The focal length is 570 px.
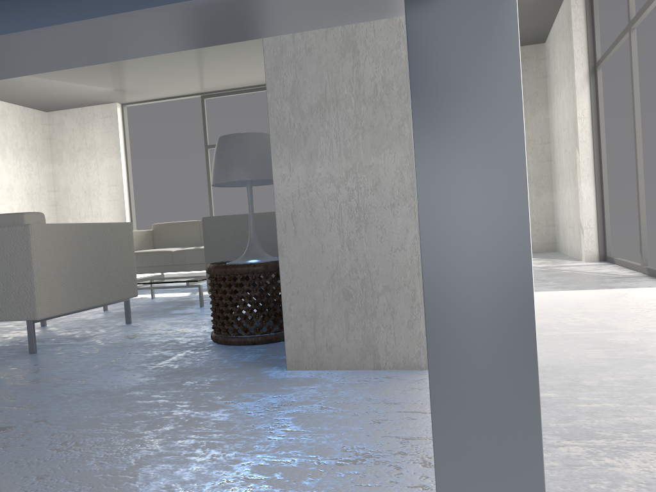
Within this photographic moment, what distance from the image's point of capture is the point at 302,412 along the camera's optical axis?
4.95 feet

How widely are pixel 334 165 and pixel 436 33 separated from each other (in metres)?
1.35

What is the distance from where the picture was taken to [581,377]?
1.65 meters

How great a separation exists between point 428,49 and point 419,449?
917mm

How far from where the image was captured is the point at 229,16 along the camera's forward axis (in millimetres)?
607

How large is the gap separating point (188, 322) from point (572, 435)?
240 centimetres

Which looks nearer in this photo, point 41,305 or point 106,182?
point 41,305

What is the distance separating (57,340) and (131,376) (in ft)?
3.67

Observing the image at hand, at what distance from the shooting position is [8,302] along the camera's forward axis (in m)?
2.61

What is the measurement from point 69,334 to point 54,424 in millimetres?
1671

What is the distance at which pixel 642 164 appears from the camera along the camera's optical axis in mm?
3993

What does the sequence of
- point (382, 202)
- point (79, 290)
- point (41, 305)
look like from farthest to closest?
point (79, 290)
point (41, 305)
point (382, 202)

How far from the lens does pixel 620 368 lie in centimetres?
170

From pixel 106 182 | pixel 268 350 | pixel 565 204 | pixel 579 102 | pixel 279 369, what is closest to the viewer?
pixel 279 369

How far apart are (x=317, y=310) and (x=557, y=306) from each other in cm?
155

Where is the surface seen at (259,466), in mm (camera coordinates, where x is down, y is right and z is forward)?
(457, -143, 1177)

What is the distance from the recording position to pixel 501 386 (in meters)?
0.54

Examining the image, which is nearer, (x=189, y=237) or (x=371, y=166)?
(x=371, y=166)

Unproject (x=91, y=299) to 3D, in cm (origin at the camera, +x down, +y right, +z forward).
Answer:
(28, -122, 293)

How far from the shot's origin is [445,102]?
0.54m

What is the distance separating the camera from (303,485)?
1.08 metres

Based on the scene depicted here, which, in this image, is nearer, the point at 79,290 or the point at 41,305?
the point at 41,305

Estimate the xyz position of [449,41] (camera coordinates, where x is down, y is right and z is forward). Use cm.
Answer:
(-19, 11, 53)
